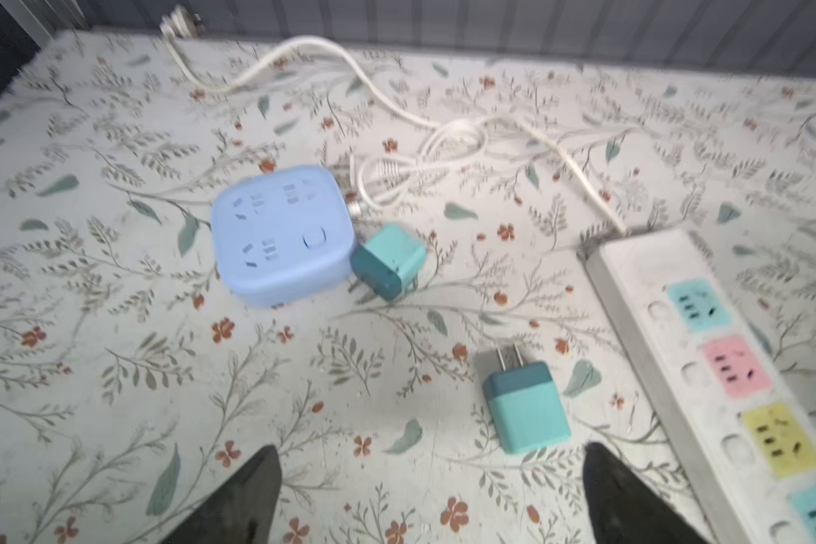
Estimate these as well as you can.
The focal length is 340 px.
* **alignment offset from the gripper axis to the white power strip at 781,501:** Right 7.8 inches / down 4.1 inches.
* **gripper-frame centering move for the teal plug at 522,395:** Right 2.3 inches / down 2.9 inches.
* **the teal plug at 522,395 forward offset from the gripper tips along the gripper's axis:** 3.7 inches.
